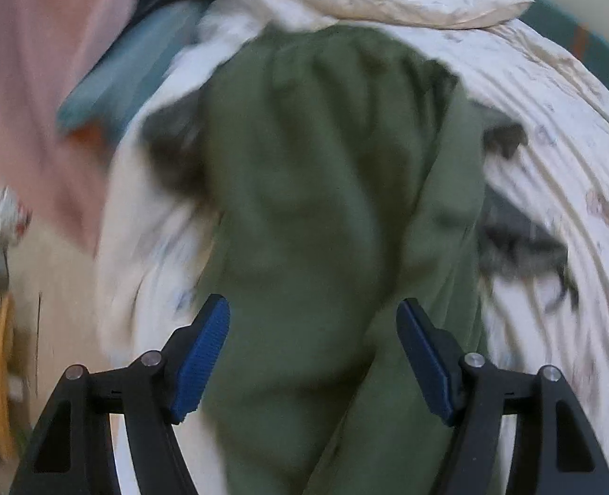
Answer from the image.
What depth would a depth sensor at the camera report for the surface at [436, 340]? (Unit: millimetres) 84
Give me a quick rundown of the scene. A large dark green cloth or garment is laid out on rumpled white fabric, with some dark grey fabric showing from under it on both sides. Pink and teal fabric sits at the upper left, and a tan surface shows along the left edge. Two black gripper fingers reach in from the bottom.
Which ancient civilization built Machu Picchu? Machu Picchu was built by the Inca.
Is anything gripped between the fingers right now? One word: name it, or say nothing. Nothing
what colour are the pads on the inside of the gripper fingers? Dark blue
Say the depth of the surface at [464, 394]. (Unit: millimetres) 63
